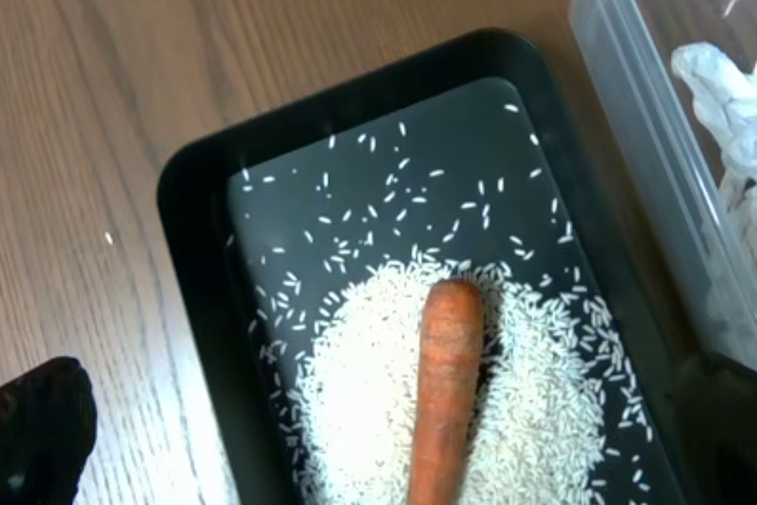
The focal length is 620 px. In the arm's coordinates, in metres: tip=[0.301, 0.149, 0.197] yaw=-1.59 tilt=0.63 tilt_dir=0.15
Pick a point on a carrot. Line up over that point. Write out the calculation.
Carrot: at (452, 324)
Where the gripper would land: (426, 315)
Offset right in the picture ≈ 0.012 m
Offset up in the picture ≈ -0.004 m
Picture right, in the arm's axes = (cos(yaw), sin(yaw)) = (cos(-1.59), sin(-1.59)) = (-0.019, -1.000)
Picture up, in the arm's axes = (-sin(yaw), cos(yaw)) = (1.000, -0.019)
Move = offset right · picture right + offset up · picture up = 0.012 · (-0.019, -1.000) + (-0.004) · (1.000, -0.019) = (-0.004, -0.012) m
New position = tip + move = (0.301, 0.149) + (-0.004, -0.012) = (0.297, 0.137) m
Length of the move = √((-0.004)² + (-0.012)²) = 0.013 m
Lined up before moving (within 0.02 m)? 0.013 < 0.02, so yes
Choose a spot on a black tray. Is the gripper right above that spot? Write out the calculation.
Black tray: at (470, 94)
Where the gripper would land: (426, 315)
Offset right in the picture ≈ 0.021 m
Offset up in the picture ≈ 0.106 m
Picture right, in the arm's axes = (cos(yaw), sin(yaw)) = (cos(-1.59), sin(-1.59)) = (-0.019, -1.000)
Picture up, in the arm's axes = (-sin(yaw), cos(yaw)) = (1.000, -0.019)
Move = offset right · picture right + offset up · picture up = 0.021 · (-0.019, -1.000) + 0.106 · (1.000, -0.019) = (0.106, -0.023) m
New position = tip + move = (0.301, 0.149) + (0.106, -0.023) = (0.407, 0.126) m
Length of the move = √(0.106² + (-0.023)²) = 0.108 m
Lined up (within 0.02 m)? 0.108 ≥ 0.02, so no
